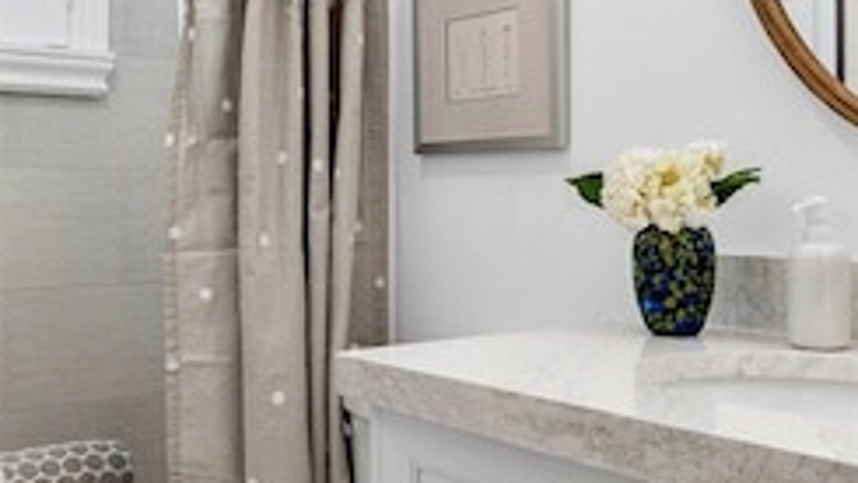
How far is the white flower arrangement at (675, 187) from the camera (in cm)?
139.0
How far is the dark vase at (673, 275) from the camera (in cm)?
140.3
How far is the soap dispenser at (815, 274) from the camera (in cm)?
127.5
